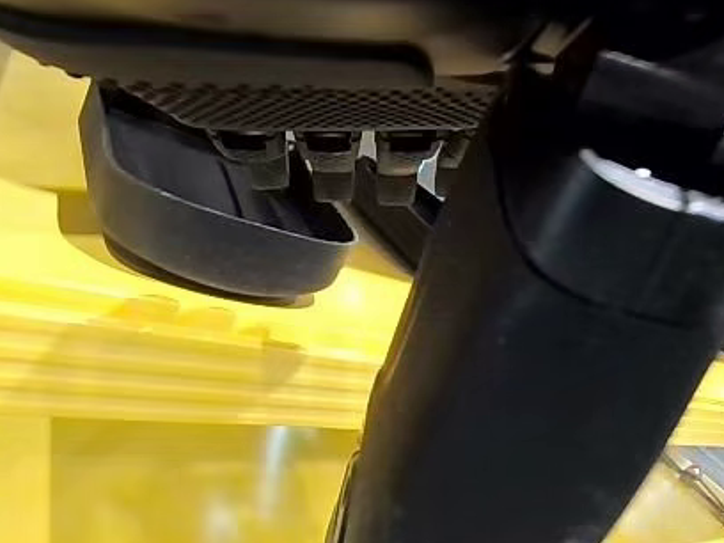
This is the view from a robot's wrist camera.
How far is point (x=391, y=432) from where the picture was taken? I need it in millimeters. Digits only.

82

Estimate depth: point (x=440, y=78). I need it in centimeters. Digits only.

6.7

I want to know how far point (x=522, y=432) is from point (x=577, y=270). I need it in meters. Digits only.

0.024

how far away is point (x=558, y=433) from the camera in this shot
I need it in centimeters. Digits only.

7.0

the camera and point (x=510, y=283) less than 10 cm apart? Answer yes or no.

Yes

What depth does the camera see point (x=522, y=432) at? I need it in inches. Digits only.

2.8

